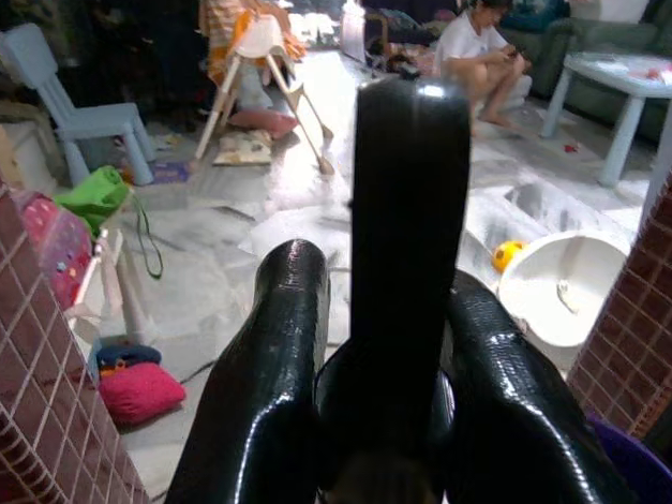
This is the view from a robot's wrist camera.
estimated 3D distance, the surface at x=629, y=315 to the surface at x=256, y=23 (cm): 160.2
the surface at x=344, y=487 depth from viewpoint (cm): 6.7
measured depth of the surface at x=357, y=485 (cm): 6.6
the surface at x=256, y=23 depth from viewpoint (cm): 169.4
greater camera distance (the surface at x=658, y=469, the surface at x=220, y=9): surface at x=220, y=9
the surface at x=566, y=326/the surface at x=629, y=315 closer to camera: surface at x=629, y=315
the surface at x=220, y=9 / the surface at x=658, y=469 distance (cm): 187.6
